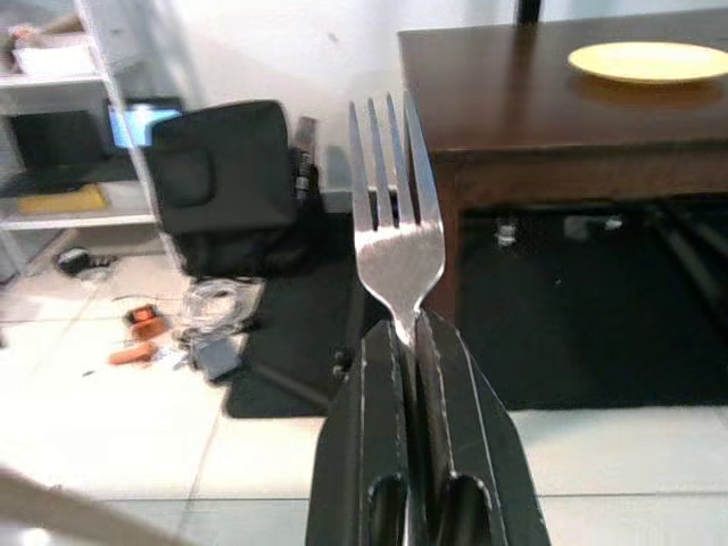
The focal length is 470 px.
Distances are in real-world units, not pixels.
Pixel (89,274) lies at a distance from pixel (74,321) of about 8.8 inches.
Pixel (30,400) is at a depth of 43.4 inches.
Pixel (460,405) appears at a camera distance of 2.9 inches.
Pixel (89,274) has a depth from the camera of 58.9 inches.
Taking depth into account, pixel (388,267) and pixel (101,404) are 46.8 inches apart.
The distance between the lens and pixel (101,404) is 42.4 inches.
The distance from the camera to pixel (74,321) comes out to 52.2 inches.
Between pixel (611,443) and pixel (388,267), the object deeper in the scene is pixel (611,443).
